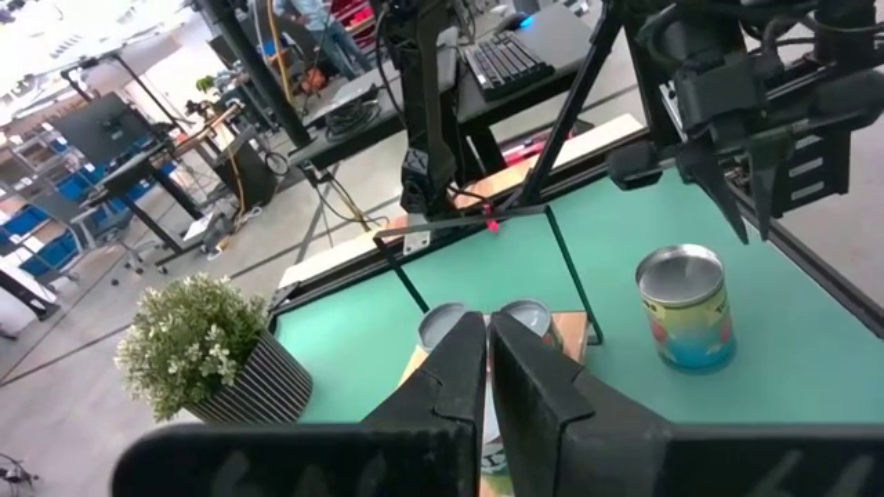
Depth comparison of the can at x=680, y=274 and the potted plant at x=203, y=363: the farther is the potted plant.
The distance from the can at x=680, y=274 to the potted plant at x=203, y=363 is 49.2 centimeters.
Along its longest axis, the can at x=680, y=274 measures 10.8 centimeters.
